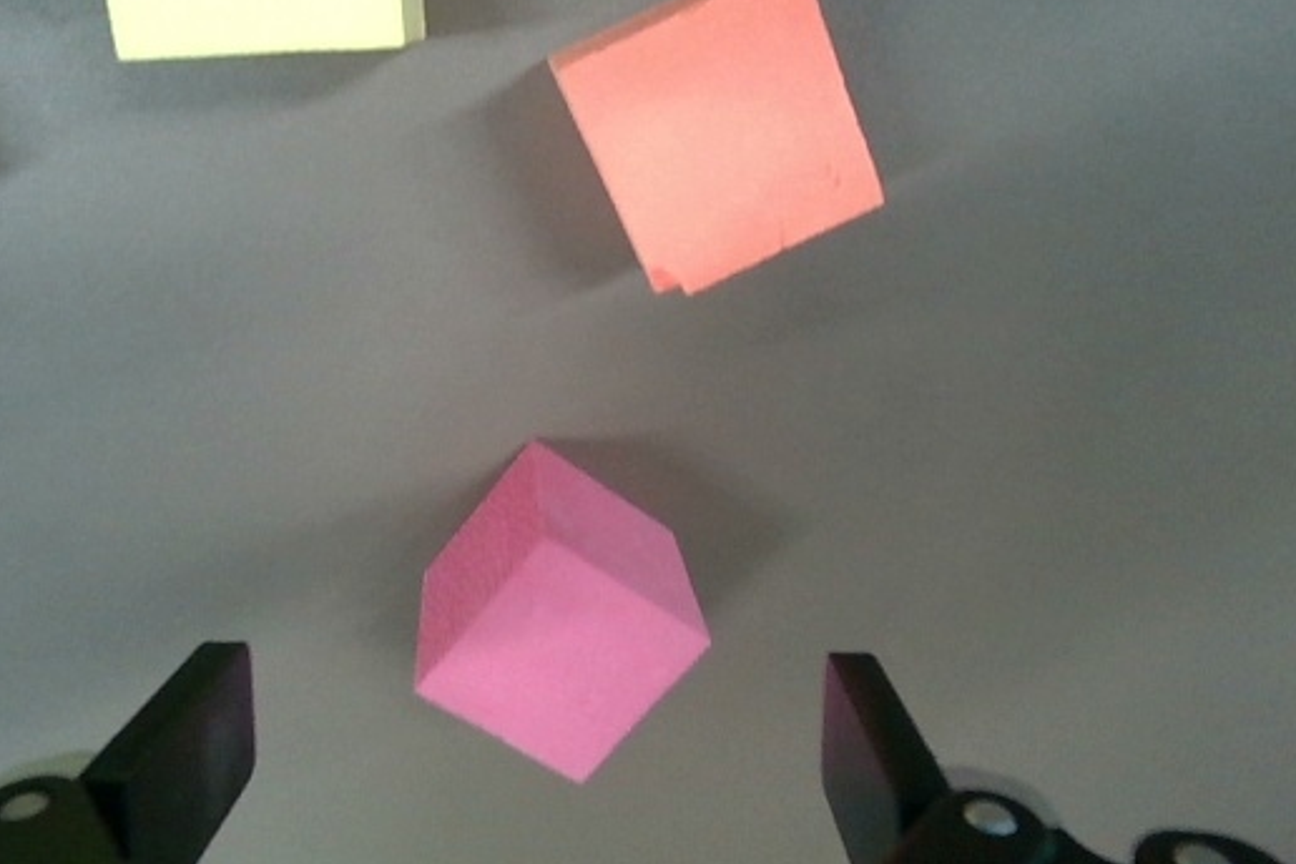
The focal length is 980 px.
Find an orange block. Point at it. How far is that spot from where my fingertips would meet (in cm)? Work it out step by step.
Where the fingertips would meet: at (539, 700), depth: about 16.4 cm
Orange block: at (719, 119), depth: about 22.1 cm
Ahead = object depth - fingertip depth = 22.1 - 16.4 = 5.7 cm
Right of the fingertips: about 3.7 cm
Down from the fingertips: about -11.1 cm
Straight-line distance = sqrt(ahead^2 + right^2 + down^2) = sqrt(5.7^2 + 3.7^2 + (-11.1)^2) = 13.0 cm
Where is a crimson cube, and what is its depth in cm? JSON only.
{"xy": [561, 609], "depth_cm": 26.0}
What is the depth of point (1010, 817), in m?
0.10
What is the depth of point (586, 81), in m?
0.22
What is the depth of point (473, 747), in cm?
34.6
